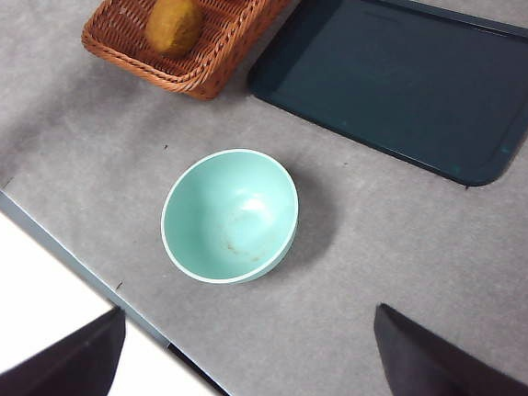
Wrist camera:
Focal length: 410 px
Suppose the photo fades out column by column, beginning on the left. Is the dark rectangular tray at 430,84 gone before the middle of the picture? No
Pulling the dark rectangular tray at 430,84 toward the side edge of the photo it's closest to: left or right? Right
